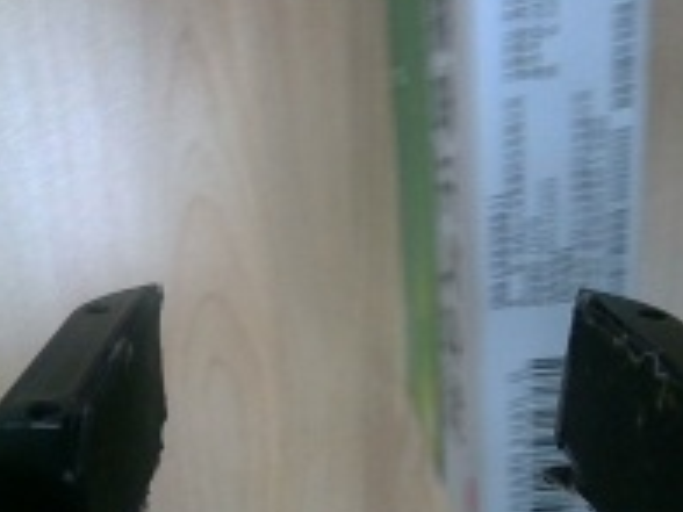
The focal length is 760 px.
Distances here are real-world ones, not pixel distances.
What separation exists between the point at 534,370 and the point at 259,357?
11.4 centimetres

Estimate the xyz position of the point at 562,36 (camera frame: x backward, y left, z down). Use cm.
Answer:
(-12.8, -3.6, -3.5)

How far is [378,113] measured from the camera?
221 mm

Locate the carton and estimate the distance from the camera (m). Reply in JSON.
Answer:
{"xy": [527, 154], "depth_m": 0.132}

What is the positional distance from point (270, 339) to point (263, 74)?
3.13 inches

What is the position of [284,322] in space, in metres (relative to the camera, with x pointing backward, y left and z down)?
(-0.234, 0.018, 0.021)

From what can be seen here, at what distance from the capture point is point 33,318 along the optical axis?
228mm

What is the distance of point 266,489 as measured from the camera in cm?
24.8

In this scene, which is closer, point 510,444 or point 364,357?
point 510,444

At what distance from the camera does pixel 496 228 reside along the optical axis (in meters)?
0.135

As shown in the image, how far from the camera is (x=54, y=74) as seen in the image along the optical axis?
21.1 cm

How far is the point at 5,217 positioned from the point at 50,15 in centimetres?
5.9

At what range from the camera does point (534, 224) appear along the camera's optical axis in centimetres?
13.6

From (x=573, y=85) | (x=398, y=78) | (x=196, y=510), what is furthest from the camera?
(x=196, y=510)

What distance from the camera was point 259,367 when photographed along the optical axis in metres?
0.237

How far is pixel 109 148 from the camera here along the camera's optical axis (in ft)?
0.713

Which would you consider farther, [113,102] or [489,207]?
[113,102]
